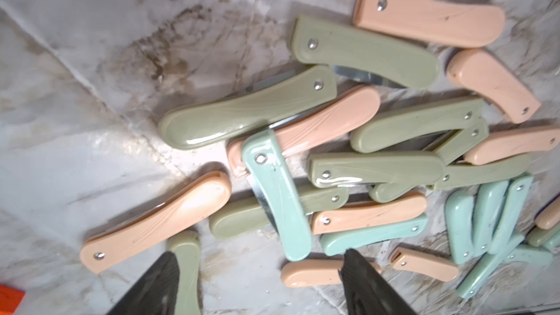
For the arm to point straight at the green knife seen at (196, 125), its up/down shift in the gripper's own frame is 3.5cm up.
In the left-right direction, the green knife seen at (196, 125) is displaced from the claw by 3.3cm left.
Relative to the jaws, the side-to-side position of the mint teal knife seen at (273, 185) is 0.7cm right.
